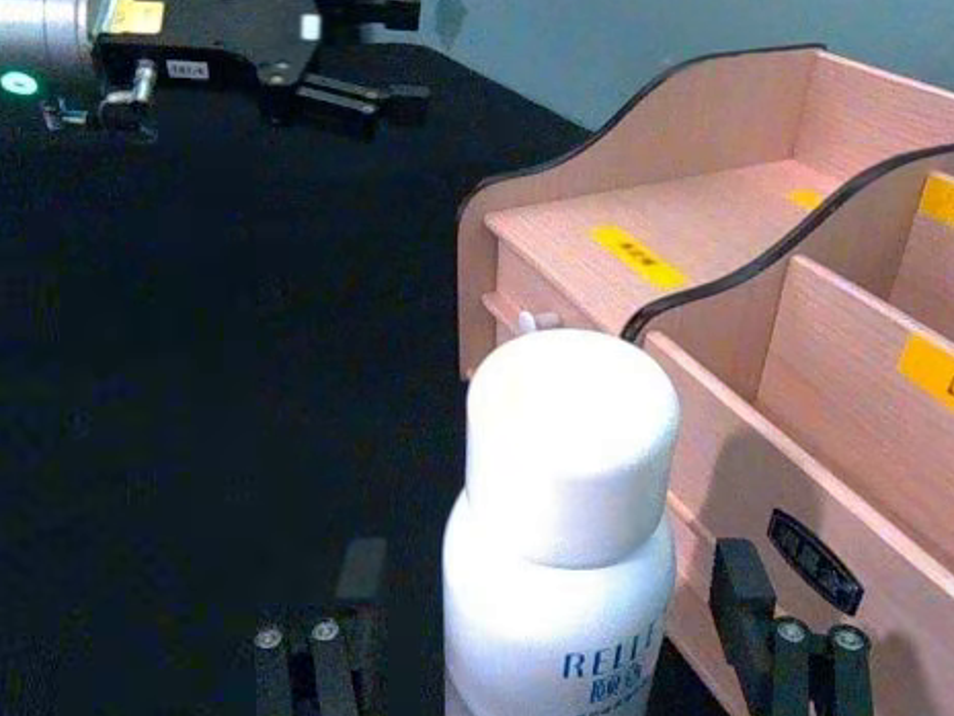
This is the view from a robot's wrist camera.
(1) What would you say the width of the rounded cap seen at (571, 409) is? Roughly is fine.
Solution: Approx. 4 centimetres.
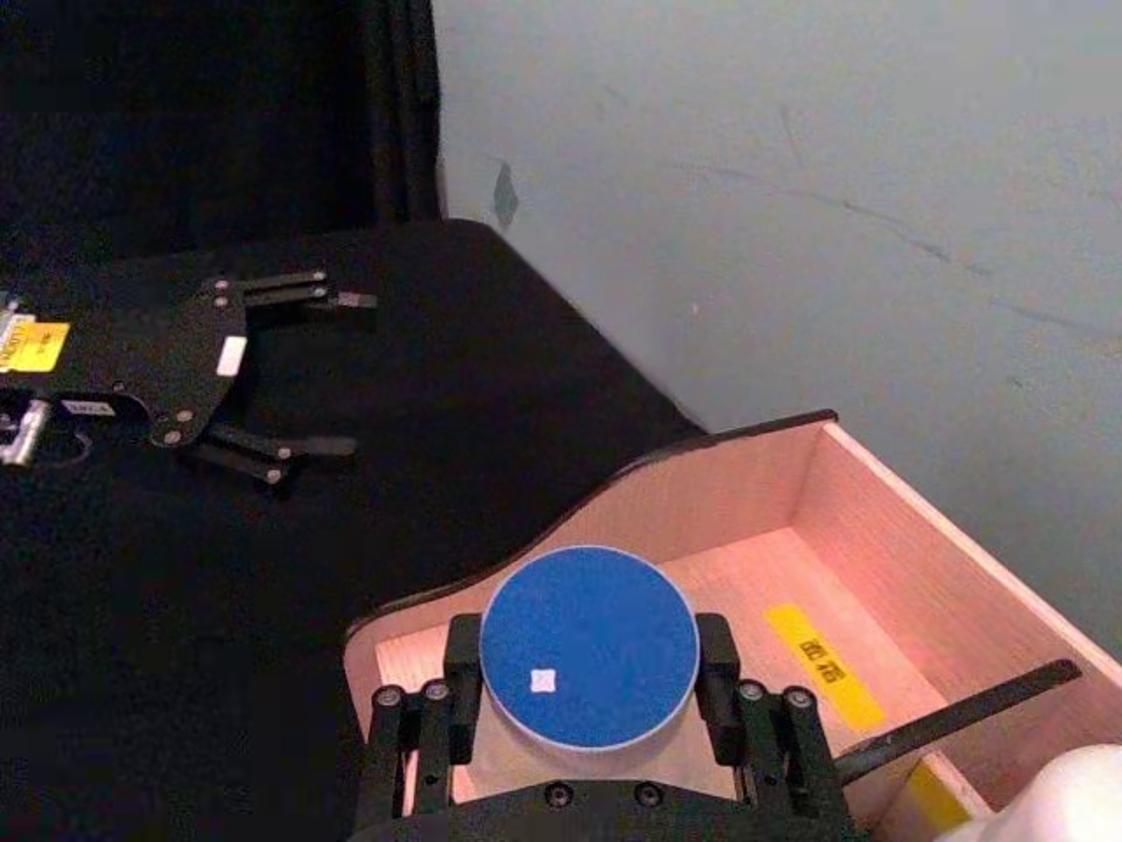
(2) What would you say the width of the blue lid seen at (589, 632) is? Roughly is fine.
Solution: Approx. 5 centimetres.
